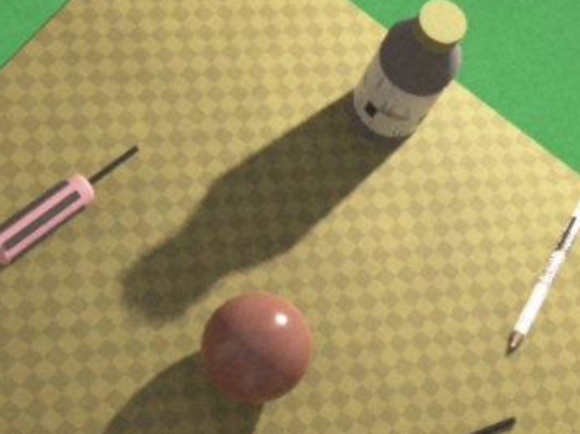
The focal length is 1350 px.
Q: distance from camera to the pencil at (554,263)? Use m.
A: about 0.906 meters
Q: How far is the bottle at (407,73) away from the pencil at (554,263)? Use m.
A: about 0.175 meters
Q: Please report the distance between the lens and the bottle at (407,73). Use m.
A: about 0.837 meters
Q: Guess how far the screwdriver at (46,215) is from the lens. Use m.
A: about 0.822 meters
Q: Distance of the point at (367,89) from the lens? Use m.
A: about 0.882 meters
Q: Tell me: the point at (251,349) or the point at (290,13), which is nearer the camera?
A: the point at (251,349)
